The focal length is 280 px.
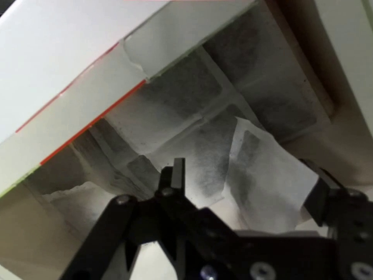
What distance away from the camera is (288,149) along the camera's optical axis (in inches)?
8.40

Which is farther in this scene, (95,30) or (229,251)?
(95,30)

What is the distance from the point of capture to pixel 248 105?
0.647 feet

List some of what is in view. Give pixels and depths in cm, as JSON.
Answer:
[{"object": "box walls", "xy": [71, 112], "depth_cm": 13.0}]

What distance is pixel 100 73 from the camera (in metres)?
0.122

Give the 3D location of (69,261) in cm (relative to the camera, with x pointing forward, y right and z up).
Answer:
(21.9, -9.0, -9.3)

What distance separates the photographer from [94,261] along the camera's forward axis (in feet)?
0.277

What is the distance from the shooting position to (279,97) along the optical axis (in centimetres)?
19.4

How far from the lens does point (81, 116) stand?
0.427ft

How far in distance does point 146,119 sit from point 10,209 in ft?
0.376

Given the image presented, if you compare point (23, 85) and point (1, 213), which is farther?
point (23, 85)

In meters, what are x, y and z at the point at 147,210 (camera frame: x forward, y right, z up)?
(0.119, -0.016, -0.029)

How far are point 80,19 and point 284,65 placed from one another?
0.171 m

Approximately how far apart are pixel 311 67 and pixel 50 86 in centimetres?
22.1

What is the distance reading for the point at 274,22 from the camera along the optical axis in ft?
0.559

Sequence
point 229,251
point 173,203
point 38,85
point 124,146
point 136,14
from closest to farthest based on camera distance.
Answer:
1. point 229,251
2. point 173,203
3. point 124,146
4. point 136,14
5. point 38,85

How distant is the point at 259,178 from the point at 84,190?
12.2cm

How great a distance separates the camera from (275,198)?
151 millimetres
